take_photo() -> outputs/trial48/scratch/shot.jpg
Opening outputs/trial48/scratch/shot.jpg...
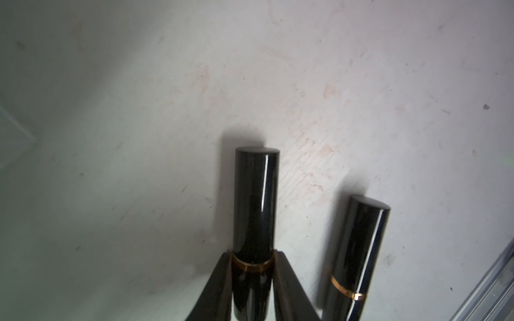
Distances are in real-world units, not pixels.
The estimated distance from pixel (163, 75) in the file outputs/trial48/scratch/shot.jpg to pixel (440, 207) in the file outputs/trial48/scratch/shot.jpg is 19.5 centimetres.
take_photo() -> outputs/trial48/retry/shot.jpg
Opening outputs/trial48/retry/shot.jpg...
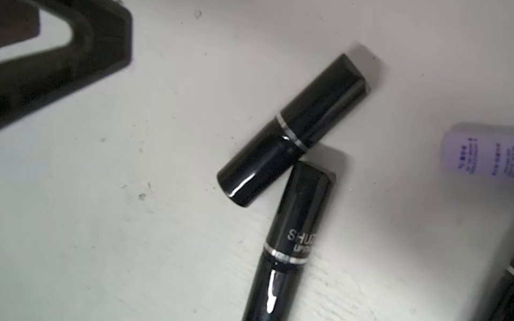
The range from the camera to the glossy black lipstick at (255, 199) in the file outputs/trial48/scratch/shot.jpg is 7.4 centimetres.
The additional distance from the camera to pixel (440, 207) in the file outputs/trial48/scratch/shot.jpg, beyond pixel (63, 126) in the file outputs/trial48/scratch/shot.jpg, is 6.2 centimetres.
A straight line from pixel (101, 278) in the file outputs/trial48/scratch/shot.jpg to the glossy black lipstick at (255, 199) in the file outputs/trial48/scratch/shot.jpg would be 8.0 centimetres long.
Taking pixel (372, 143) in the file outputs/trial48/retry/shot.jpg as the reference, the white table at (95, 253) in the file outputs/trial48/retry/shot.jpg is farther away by 5.2 centimetres.
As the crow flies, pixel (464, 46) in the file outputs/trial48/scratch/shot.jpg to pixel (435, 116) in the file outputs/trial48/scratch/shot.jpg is 4.2 centimetres.
